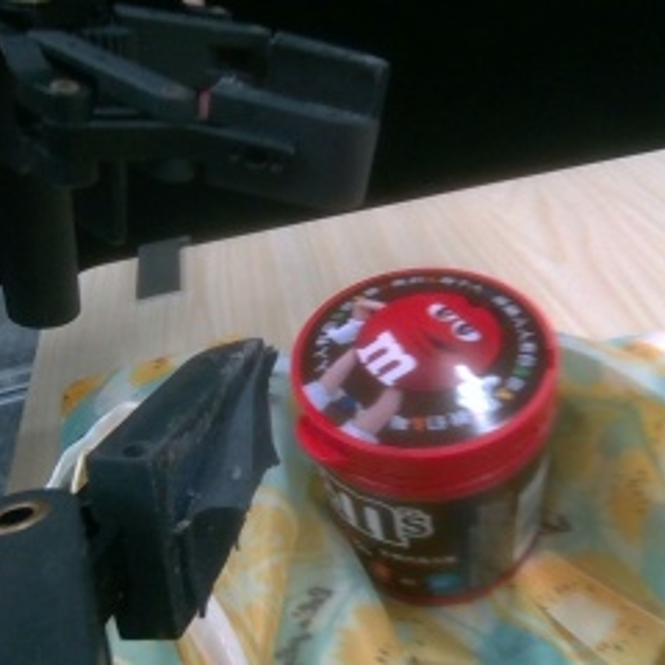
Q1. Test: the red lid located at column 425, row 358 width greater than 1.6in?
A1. yes

